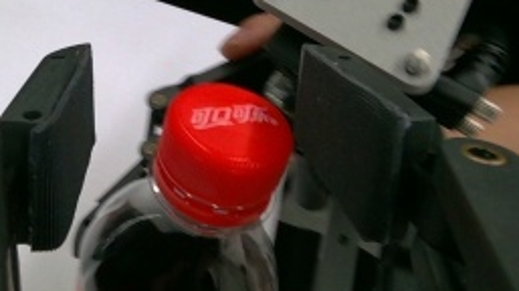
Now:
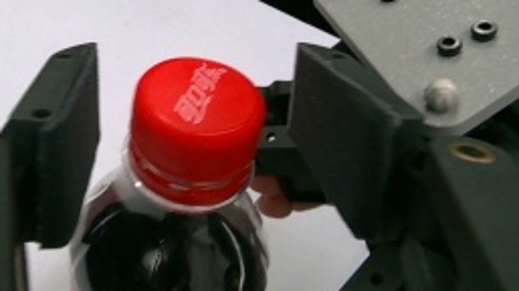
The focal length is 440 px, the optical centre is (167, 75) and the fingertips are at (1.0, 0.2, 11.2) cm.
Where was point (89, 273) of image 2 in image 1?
[99, 287]
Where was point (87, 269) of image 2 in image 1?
[97, 283]
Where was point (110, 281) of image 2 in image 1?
out of view
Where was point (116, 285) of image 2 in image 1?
out of view
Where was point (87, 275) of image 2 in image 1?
[96, 289]
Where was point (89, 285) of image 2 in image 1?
out of view
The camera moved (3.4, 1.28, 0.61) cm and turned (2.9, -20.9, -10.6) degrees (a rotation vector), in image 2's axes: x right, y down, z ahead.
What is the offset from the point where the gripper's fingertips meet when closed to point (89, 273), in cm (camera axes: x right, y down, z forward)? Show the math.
In image 1: (99, 287)
Lens distortion: small
Without the rotation = (99, 287) rotated by (-2.9, 20.9, 10.6) degrees = (220, 312)
Parallax in x = 220 − 89 = 131 px
Pixels from centre = 220 − 167 = 53 px
Depth = (focal length × move right − pixels from centre × move ahead) ÷ parallax = (440 × 3.4 − 53 × 0.61) ÷ 131 = (1496 − 32.33) ÷ 131 = 1463.67 ÷ 131 = 11.2 cm
Right of the camera = (x − centre x) × depth ÷ focal length = (89 − 167) × 11.2 ÷ 440 = -2.0 cm
Down from the camera = (y − centre y) × depth ÷ focal length = (273 − 75) × 11.2 ÷ 440 = 5.0 cm
From the fingertips = (right, down, depth) − fingertips = (-2.0, 5.0, 11.2) − (1.0, 0.2, 11.2) = (-3.0, 4.8, 0.0) cm
Between the fingers? no
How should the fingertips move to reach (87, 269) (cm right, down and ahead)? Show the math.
In image 1: (97, 283)
Lens distortion: small
Without the rotation = (97, 283) rotated by (-2.9, 20.9, 10.6) degrees = (218, 308)
Parallax in x = 218 − 87 = 131 px
Pixels from centre = 218 − 167 = 51 px
Depth = (focal length × move right − pixels from centre × move ahead) ÷ parallax = (440 × 3.4 − 51 × 0.61) ÷ 131 = (1496 − 31.11) ÷ 131 = 1464.89 ÷ 131 = 11.2 cm
Right of the camera = (x − centre x) × depth ÷ focal length = (87 − 167) × 11.2 ÷ 440 = -2.0 cm
Down from the camera = (y − centre y) × depth ÷ focal length = (269 − 75) × 11.2 ÷ 440 = 4.9 cm
From the fingertips = (right, down, depth) − fingertips = (-2.0, 4.9, 11.2) − (1.0, 0.2, 11.2) = (-3.0, 4.7, 0.0) cm
Between the fingers? no
